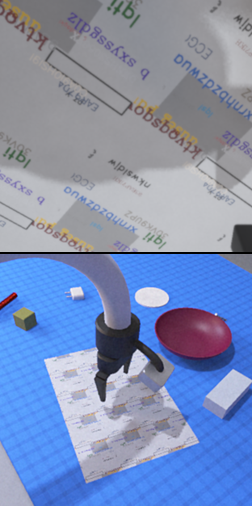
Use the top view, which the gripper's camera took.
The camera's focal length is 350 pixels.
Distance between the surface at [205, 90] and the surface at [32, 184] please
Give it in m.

0.068

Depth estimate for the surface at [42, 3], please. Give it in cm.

9.9

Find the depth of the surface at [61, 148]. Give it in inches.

4.7

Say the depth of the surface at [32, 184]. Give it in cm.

12.6

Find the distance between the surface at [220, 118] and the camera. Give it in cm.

11.3

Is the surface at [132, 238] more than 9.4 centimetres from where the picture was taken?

yes

